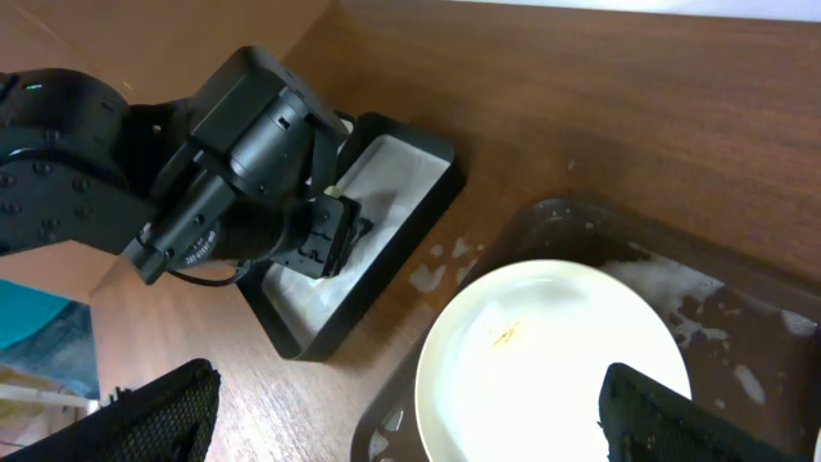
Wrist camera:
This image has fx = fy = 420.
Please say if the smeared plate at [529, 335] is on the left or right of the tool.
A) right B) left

A

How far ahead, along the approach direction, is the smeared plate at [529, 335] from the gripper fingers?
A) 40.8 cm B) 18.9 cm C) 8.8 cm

B

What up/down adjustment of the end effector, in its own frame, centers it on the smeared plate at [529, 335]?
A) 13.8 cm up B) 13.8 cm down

B

